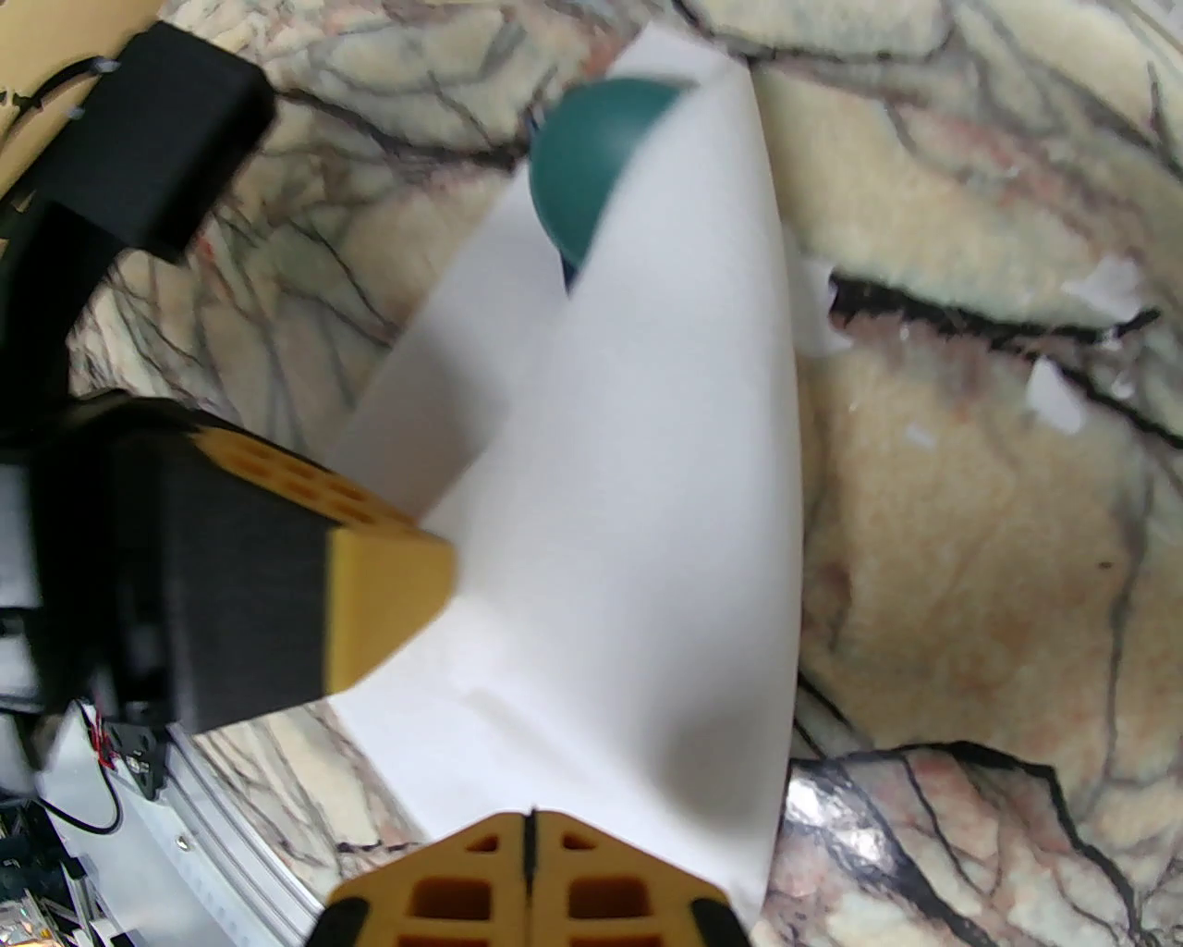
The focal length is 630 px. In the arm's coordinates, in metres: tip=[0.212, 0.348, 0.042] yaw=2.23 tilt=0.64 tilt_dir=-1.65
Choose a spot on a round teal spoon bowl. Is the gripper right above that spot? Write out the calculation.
Round teal spoon bowl: at (585, 142)
Where the gripper would land: (631, 703)
Offset right in the image ≈ -0.005 m
Offset up in the image ≈ 0.113 m
Image right, in the arm's axes = (cos(yaw), sin(yaw)) = (cos(2.23), sin(2.23)) = (-0.612, 0.790)
Image up, in the arm's axes = (-sin(yaw), cos(yaw)) = (-0.790, -0.612)
Move = offset right · image right + offset up · image up = -0.005 · (-0.612, 0.790) + 0.113 · (-0.790, -0.612) = (-0.086, -0.073) m
New position = tip + move = (0.212, 0.348) + (-0.086, -0.073) = (0.126, 0.275) m
Distance to move = √((-0.086)² + (-0.073)²) = 0.113 m
Lined up (within 0.02 m)? 0.113 ≥ 0.02, so no
